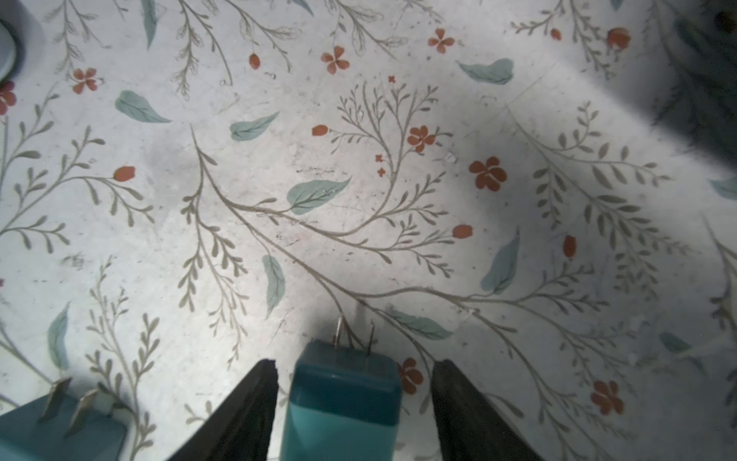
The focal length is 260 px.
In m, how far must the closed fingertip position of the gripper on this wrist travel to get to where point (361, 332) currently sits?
0.024

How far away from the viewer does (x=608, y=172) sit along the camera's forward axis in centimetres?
12.3

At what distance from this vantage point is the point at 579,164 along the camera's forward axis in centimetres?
12.4

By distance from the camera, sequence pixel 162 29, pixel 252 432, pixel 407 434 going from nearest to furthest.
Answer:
pixel 252 432 < pixel 407 434 < pixel 162 29

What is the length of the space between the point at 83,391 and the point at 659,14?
0.328 metres

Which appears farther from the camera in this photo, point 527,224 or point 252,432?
point 527,224

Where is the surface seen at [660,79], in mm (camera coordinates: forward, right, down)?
(127, 149, -68)

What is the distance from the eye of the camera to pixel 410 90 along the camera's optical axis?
13.1 cm

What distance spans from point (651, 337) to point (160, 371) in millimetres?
224

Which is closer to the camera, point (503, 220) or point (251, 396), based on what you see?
point (251, 396)

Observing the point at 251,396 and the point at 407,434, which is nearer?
the point at 251,396

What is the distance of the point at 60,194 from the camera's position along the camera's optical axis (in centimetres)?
13.0

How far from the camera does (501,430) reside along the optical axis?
67 mm

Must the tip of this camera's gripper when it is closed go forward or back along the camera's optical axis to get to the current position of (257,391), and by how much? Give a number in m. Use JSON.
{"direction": "back", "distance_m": 0.019}

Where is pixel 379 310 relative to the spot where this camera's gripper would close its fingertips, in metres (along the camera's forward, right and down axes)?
(0.025, 0.008, -0.015)

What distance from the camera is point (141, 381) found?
11.9 centimetres

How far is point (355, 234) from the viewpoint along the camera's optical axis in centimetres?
12.4

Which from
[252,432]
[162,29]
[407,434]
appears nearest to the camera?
[252,432]

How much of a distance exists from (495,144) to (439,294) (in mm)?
74

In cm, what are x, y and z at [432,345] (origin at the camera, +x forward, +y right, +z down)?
(11.8, 3.3, 5.0)

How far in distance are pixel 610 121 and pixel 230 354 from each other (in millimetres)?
209

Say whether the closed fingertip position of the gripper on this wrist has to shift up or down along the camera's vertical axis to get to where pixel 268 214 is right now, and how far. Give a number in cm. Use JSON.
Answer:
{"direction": "up", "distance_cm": 5.7}

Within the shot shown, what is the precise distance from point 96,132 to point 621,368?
27.3 cm

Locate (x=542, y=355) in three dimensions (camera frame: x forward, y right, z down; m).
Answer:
(0.116, 0.082, 0.054)

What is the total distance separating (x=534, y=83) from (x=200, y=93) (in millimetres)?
170

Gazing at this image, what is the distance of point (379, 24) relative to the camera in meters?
0.135

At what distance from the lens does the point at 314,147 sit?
129 millimetres
